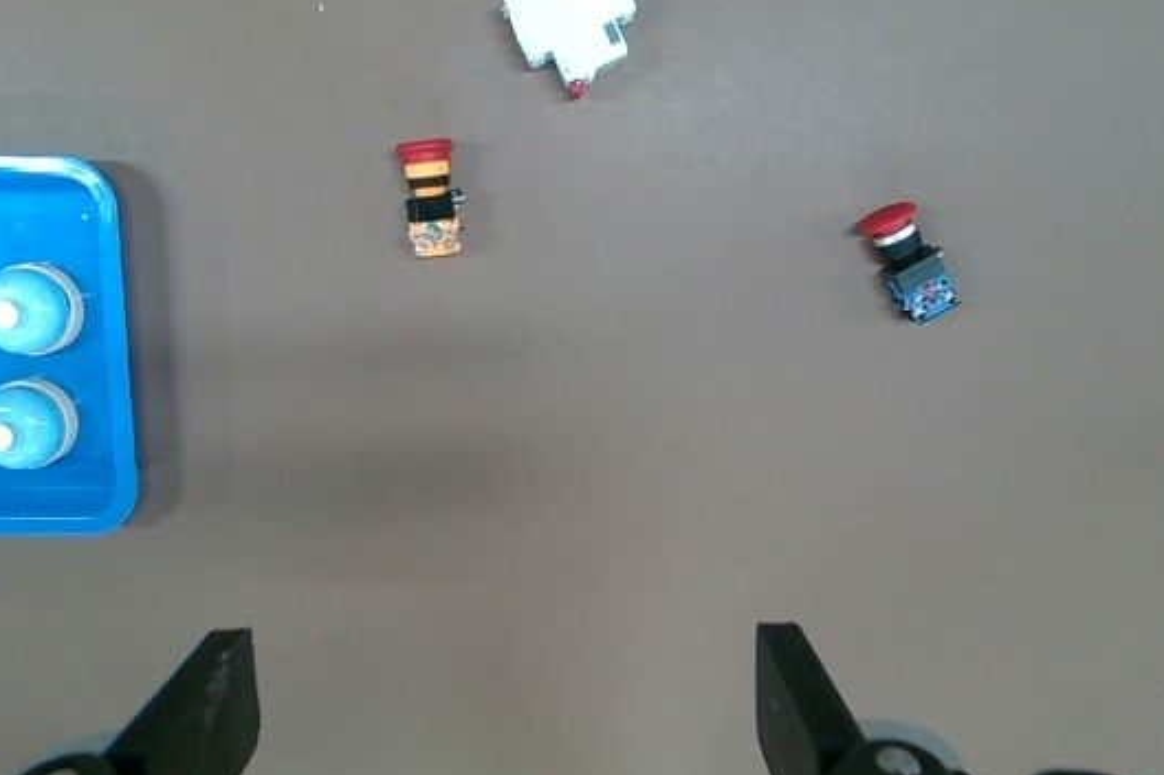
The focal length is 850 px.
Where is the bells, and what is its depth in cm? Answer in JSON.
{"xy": [23, 309], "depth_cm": 56.3}
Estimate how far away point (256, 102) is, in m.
0.582
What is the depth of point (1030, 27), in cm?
57.4
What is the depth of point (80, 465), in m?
0.619
